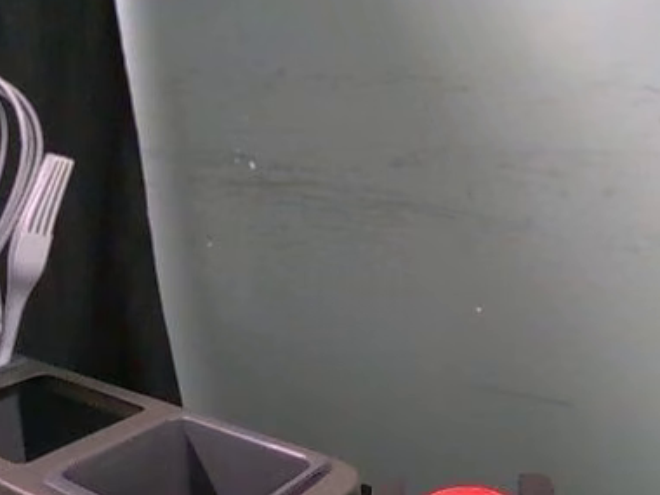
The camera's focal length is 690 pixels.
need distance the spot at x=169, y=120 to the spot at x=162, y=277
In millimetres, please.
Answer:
233 mm
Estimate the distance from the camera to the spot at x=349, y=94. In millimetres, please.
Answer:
780 mm
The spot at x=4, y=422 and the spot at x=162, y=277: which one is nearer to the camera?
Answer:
The spot at x=4, y=422
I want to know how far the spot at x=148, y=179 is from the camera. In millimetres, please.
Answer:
1011 mm
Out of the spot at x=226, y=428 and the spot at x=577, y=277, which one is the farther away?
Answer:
The spot at x=577, y=277
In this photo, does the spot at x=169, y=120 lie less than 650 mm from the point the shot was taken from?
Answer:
No
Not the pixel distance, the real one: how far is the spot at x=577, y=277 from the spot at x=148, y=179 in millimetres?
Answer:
625 mm
